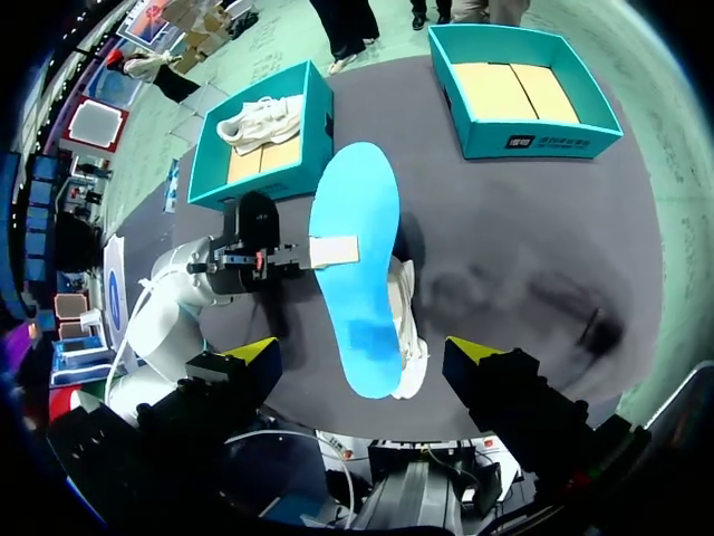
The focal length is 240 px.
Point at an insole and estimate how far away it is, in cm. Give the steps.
Pixel: (355, 203)
Edges: (315, 271), (388, 270)
Apparent size = sqrt((388 - 315)^2 + (271 - 270)^2) = 73 px
True size ≈ 6.7 cm
Distance from the camera = focal length * true size / apparent size = 240 * 6.7 / 73 = 22.0 cm
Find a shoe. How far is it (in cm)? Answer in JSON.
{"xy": [269, 120], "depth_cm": 48.2}
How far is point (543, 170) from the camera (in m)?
0.370
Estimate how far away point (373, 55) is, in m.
1.382
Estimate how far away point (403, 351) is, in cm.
35.0
